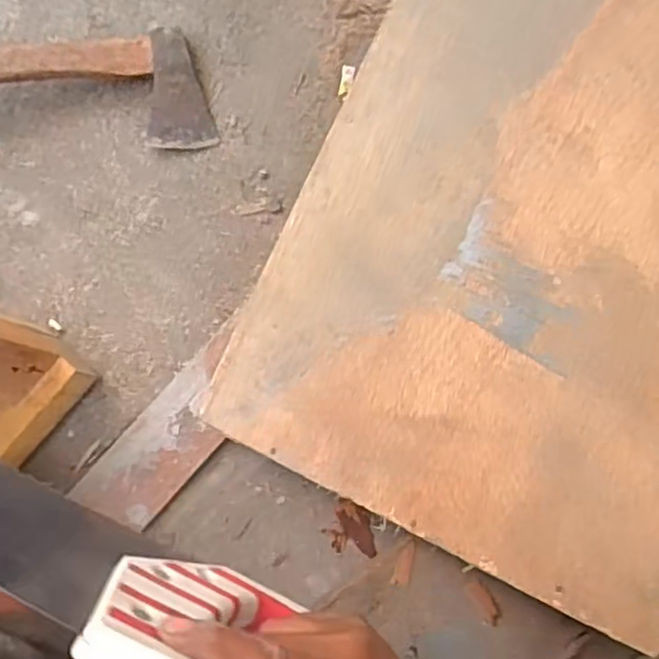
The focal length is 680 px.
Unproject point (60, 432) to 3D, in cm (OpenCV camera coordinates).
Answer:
(-24.3, 9.6, 63.5)

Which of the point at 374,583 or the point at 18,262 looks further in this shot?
the point at 18,262

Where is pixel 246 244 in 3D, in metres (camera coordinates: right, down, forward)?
(-0.074, -0.074, 0.639)

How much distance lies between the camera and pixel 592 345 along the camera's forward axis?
0.50 meters

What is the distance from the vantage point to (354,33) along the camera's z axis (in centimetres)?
64.2

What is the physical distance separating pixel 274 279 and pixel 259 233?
0.09 metres

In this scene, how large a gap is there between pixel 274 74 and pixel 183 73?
0.08 meters

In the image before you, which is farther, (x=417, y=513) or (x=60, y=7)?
(x=60, y=7)

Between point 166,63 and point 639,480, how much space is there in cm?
52.5

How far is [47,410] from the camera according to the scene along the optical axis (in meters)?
0.60

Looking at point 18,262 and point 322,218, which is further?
point 18,262

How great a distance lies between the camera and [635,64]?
1.732 feet

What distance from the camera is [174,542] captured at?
24.49 inches

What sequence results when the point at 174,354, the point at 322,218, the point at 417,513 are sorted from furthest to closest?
1. the point at 174,354
2. the point at 322,218
3. the point at 417,513

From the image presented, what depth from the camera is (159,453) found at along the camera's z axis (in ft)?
2.03

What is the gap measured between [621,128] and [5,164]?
1.745 feet

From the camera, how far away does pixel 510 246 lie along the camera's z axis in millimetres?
528

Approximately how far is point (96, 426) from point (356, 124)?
0.35m

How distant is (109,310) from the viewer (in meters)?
0.65

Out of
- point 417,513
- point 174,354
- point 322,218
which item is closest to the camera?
point 417,513

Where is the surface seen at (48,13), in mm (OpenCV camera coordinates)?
(-247, -276, 667)

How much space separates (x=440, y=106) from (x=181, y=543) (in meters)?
0.44

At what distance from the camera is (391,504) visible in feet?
1.70
